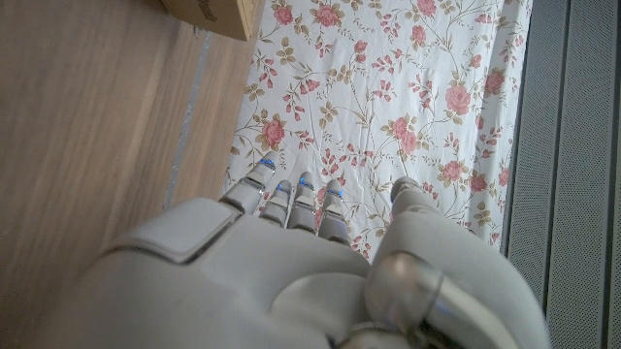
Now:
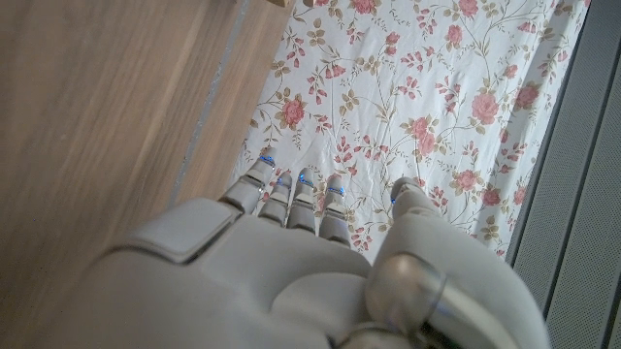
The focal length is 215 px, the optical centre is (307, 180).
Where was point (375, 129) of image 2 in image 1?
[358, 136]
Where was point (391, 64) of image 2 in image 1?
[363, 71]
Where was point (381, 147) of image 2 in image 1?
[366, 153]
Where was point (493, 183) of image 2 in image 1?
[477, 169]
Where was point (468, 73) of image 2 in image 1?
[437, 68]
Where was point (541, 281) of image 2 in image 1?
[537, 253]
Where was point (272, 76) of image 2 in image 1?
[246, 100]
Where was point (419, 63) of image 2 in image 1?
[390, 66]
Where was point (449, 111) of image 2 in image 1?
[425, 107]
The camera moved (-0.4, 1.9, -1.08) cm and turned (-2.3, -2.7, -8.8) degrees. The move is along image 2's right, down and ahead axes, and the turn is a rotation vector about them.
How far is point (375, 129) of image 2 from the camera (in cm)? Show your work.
Match in image 1: (358, 136)
Lens distortion: small
Corrected for the turn = (358, 136) rotated by (2.3, 2.7, 8.8) degrees = (376, 136)
Shift in y = 136 − 129 = 7 px, too small to triangulate
Depth by eye ≈ 59.0 cm
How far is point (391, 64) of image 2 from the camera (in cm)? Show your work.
Match in image 1: (363, 71)
Lens distortion: small, but non-square pixels can throw off triangulation
Depth by eye ≈ 59.0 cm
